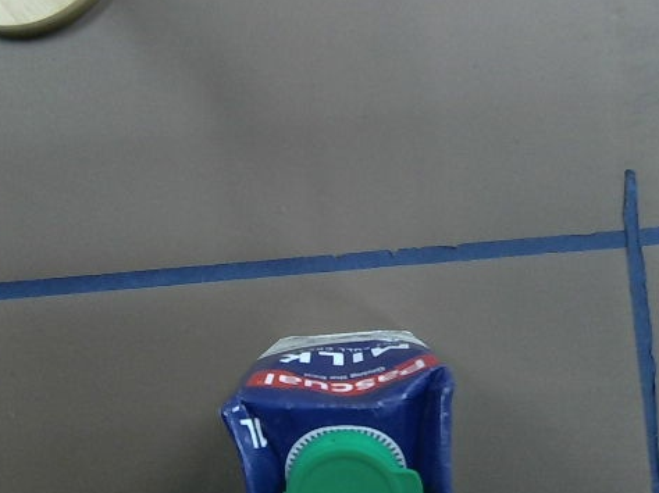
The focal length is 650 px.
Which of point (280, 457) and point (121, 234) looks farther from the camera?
point (121, 234)

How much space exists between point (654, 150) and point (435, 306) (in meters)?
0.151

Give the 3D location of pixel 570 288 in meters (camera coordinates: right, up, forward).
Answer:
(0.134, -0.023, 0.359)

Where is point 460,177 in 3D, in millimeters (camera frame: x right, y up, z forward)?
(74, 39, 362)

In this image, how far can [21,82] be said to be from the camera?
0.368 meters

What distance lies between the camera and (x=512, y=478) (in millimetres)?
356

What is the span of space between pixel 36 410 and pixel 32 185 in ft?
0.413

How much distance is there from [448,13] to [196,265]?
20.2cm

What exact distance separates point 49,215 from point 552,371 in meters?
0.294

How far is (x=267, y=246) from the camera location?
14.28 inches

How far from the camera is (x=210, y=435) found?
0.359 metres

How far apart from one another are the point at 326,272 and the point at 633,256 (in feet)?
0.564

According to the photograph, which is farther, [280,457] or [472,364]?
[472,364]

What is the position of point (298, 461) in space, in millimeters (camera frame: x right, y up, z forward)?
(-8, -56, 170)

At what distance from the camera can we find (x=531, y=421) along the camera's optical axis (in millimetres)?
357

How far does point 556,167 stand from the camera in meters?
0.362

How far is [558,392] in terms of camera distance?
14.06 inches

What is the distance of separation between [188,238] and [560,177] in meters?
0.212

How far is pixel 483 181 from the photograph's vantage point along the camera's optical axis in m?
0.362

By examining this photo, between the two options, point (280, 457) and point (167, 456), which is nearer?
point (280, 457)

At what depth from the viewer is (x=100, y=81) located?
367 mm
